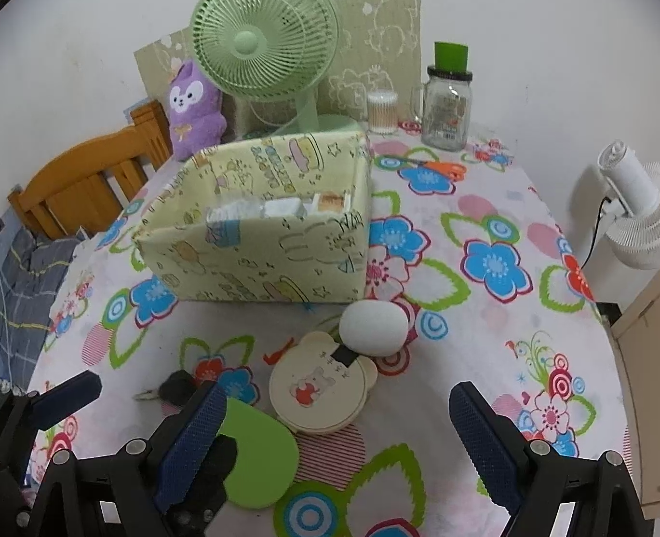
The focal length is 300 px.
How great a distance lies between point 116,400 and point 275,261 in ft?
0.704

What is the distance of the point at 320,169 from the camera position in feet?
1.037

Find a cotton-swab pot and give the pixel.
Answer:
(382,111)

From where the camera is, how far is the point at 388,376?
21.3 centimetres

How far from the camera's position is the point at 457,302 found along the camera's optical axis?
0.249 m

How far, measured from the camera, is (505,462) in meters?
0.057

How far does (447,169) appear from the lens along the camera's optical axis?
1.323 feet

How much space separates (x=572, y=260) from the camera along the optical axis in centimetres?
26.9

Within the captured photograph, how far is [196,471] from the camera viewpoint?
0.236ft

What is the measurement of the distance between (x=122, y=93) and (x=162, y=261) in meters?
0.623

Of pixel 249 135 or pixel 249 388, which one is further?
pixel 249 135

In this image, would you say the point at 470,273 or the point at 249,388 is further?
the point at 470,273

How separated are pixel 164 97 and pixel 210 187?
432mm

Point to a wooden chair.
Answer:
(94, 185)

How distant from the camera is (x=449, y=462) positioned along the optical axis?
0.162m

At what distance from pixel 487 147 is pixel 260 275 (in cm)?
46.5

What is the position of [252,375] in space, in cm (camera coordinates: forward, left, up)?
(22.5, 6.4, -8.5)

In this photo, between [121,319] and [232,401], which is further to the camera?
[121,319]

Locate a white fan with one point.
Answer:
(648, 214)

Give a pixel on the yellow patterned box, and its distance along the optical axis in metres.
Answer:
(262, 233), 0.198 metres

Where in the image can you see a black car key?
[177, 389]

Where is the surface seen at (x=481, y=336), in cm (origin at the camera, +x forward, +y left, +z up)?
(22.4, -12.9, -5.5)

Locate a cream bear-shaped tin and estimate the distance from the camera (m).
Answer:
(321,388), 0.203 m
